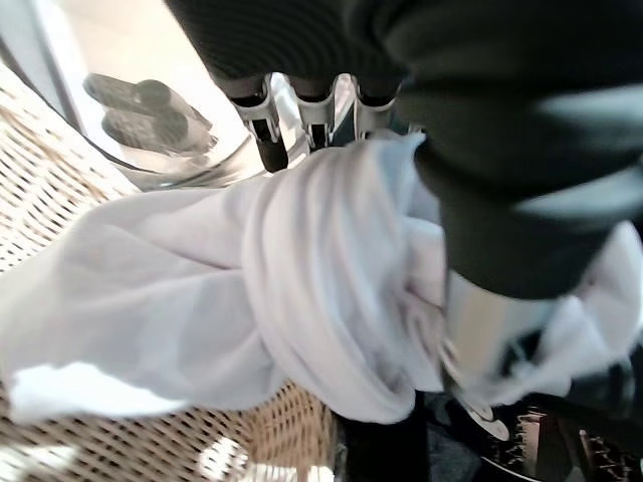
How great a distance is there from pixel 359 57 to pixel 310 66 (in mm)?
12

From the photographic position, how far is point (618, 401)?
0.109 m

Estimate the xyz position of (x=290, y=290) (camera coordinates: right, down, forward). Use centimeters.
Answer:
(-1.1, 0.9, 9.3)

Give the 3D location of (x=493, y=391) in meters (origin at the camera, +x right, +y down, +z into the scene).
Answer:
(0.048, 0.038, 0.092)

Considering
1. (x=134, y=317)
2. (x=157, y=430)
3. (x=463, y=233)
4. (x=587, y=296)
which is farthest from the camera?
(x=157, y=430)

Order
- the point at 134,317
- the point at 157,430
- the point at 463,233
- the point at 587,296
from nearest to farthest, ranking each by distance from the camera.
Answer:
the point at 463,233 → the point at 587,296 → the point at 134,317 → the point at 157,430

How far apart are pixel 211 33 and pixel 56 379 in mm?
138

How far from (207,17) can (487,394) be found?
0.385ft

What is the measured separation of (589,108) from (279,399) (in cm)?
23.4

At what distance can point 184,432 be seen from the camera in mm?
204

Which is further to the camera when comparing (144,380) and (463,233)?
(144,380)

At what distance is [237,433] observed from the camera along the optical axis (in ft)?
0.739

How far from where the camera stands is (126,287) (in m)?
0.123

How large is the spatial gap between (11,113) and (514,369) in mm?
252

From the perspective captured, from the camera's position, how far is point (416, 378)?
101 millimetres

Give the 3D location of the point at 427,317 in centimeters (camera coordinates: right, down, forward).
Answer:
(3.0, 1.8, 9.6)

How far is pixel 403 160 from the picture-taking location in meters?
0.094

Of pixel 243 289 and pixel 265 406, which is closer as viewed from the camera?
pixel 243 289

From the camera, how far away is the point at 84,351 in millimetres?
123

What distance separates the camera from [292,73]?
0.076 m

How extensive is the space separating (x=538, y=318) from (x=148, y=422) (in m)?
0.215

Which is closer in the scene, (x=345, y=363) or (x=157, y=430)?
(x=345, y=363)

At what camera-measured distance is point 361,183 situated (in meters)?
0.092
